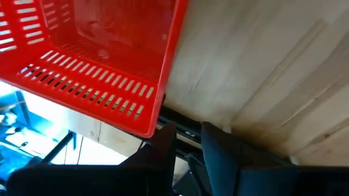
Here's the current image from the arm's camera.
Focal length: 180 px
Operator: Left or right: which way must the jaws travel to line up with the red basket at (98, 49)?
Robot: left
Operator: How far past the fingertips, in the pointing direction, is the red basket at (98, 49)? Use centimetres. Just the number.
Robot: 14.1
